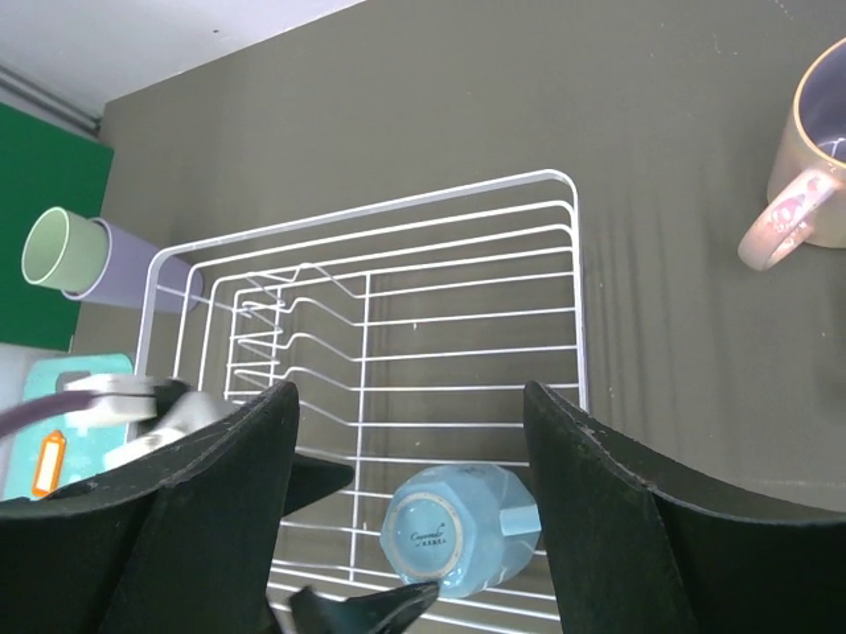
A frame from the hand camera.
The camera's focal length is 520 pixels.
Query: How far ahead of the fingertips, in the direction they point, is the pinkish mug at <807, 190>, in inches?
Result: It's 5.9 in.
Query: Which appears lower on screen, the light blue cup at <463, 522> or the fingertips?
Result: In the photo, the light blue cup at <463, 522> appears lower than the fingertips.
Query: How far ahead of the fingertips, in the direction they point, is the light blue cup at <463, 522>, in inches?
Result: It's 0.7 in.
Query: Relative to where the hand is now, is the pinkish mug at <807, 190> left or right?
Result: The answer is right.
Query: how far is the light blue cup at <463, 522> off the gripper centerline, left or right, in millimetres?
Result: About 26 mm to the right, I think.
